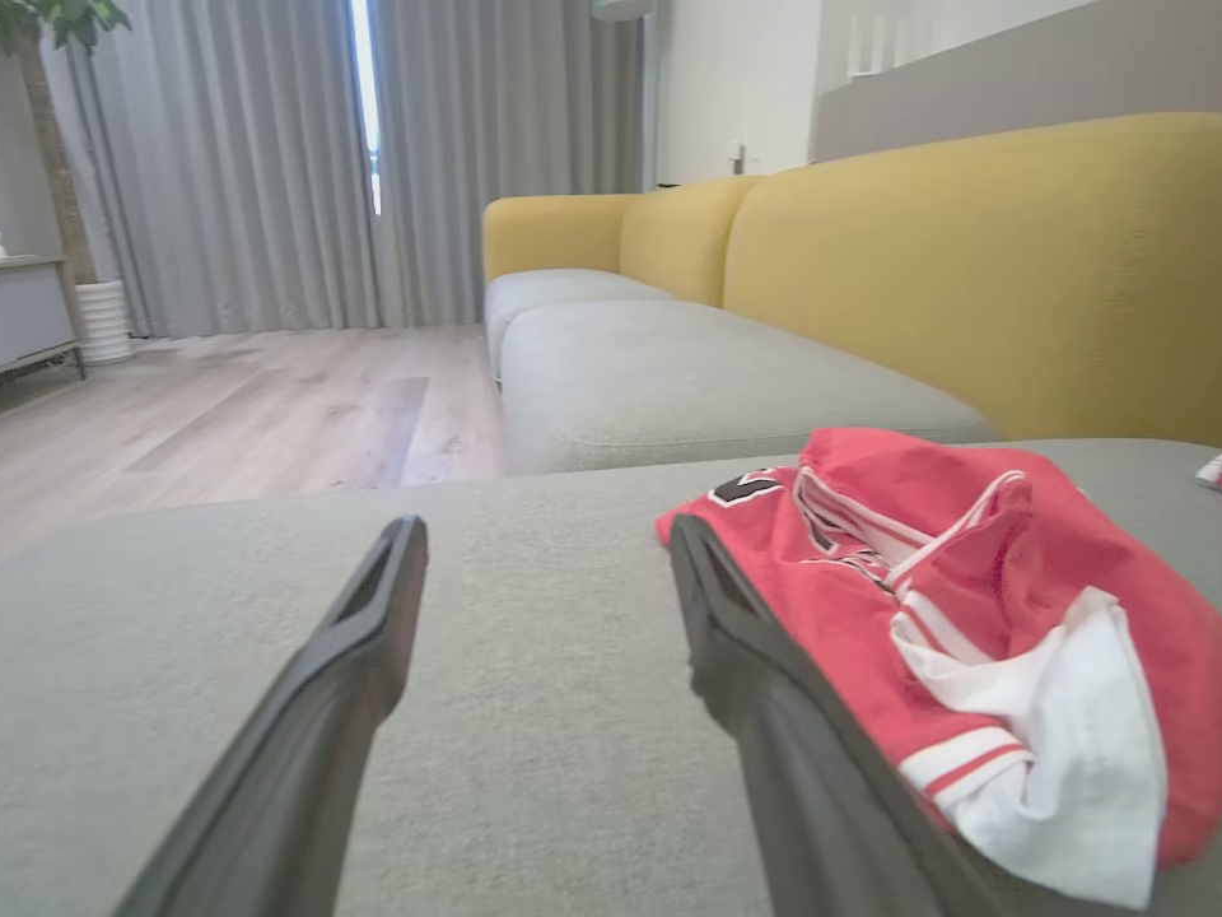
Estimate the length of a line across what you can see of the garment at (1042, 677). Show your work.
True span ≈ 22.6 cm
Opposite edges: (807, 445), (1207, 840)
Span in the image = sqrt((1207 - 807)^2 + (840 - 445)^2) = 562 px
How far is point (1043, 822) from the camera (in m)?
0.14
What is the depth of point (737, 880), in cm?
18.5
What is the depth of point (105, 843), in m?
0.20
